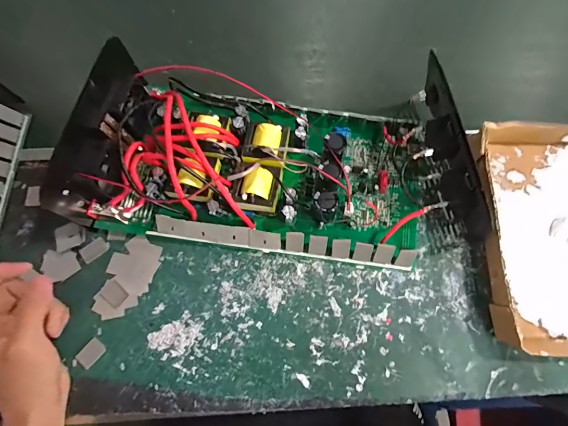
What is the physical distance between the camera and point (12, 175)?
16.06 inches

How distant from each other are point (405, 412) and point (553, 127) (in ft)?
1.445

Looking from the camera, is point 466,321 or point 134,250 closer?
point 466,321

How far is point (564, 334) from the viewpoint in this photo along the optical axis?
0.297m

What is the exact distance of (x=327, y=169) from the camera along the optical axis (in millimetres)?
328

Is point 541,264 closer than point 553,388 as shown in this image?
No

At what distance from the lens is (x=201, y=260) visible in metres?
0.358

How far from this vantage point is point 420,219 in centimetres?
34.7

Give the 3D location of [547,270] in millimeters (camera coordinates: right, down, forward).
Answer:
(277, 60, 317)

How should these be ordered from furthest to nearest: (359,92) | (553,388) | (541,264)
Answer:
(359,92)
(541,264)
(553,388)

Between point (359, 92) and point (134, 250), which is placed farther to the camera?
point (359, 92)

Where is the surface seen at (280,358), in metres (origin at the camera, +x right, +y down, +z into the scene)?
(-0.002, 0.140, 0.319)

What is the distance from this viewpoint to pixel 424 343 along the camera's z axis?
310 millimetres

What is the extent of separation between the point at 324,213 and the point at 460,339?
184 mm

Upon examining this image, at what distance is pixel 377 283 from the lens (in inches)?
13.02

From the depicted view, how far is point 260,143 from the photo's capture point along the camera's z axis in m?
0.348

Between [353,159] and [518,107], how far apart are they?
1699 millimetres

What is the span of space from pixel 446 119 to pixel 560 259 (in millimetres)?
195

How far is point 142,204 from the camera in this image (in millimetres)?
355

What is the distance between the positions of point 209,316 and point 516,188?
1.178ft

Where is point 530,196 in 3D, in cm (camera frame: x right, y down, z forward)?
(27.6, -1.8, 34.0)

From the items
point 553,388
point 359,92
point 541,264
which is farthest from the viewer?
point 359,92

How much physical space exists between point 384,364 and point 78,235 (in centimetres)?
34.3
